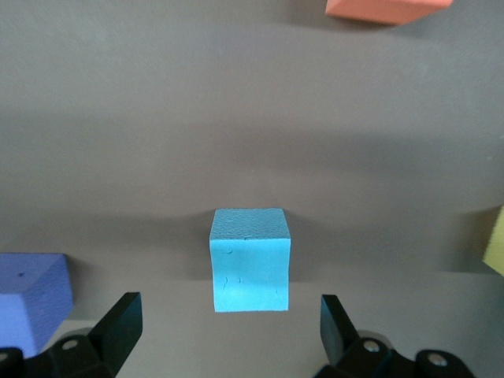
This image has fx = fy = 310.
how far ahead of the gripper tips is the block at (x=250, y=259) along its axis
a. 57 mm
b. 102 mm
a
To get my fingers lined up with the block at (x=250, y=259), which way and how far do I move sideways?
9 mm to the right
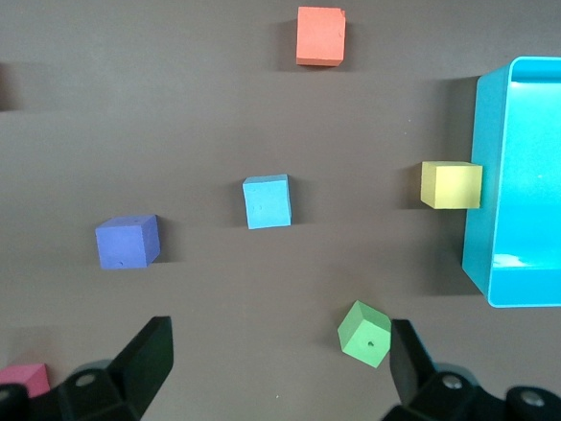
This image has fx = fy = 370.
how far ahead of the gripper tips is the tilted green block at (x=365, y=334) along its axis
a. 656 mm
b. 351 mm
b
To get my fingers lined up with the tilted green block at (x=365, y=334), which way and how far do I move sideways?
a. 96 mm to the left
b. 96 mm to the right
b
